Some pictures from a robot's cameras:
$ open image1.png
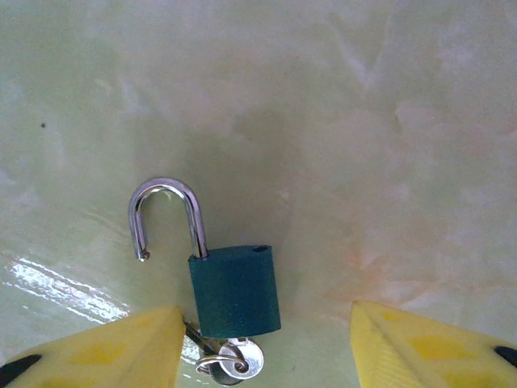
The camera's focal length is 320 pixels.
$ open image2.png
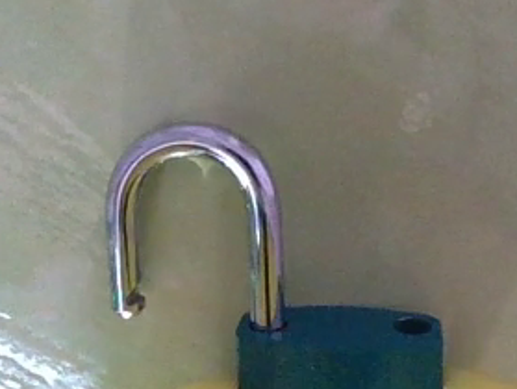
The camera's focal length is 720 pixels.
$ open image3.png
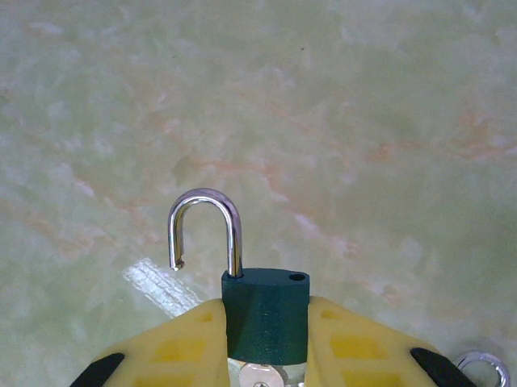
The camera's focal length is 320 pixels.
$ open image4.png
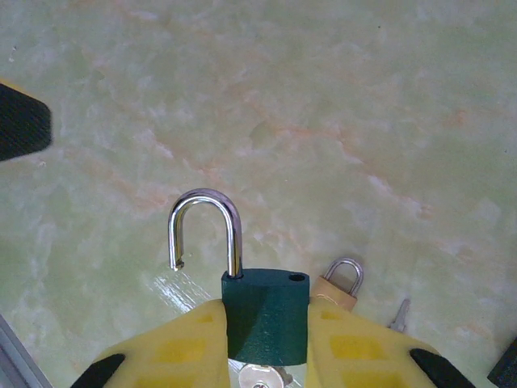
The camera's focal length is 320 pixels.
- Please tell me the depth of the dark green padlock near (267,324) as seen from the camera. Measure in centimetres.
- about 8.4 cm
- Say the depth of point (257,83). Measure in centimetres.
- about 22.3 cm
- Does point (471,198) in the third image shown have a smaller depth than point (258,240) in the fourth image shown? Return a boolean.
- true
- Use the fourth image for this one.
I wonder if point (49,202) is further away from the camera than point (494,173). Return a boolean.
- true
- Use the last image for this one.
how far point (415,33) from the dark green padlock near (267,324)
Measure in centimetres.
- about 20.3 cm
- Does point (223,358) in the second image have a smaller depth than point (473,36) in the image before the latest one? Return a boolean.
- true
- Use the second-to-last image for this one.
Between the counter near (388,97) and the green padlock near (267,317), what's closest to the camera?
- the green padlock
